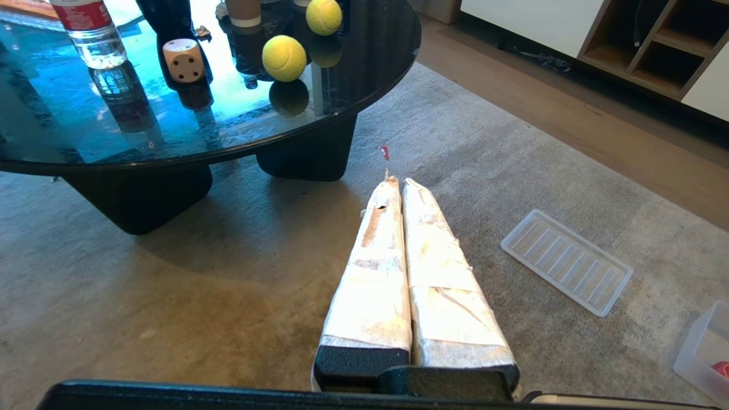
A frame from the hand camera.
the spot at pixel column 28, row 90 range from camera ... 53.7 centimeters
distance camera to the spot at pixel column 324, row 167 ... 100.9 centimeters
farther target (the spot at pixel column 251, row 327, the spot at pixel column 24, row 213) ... the spot at pixel column 24, row 213
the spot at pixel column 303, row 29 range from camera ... 72.2 centimeters
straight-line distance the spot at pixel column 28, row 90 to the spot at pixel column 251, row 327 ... 53.8 centimeters
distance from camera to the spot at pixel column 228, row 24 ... 72.5 centimeters
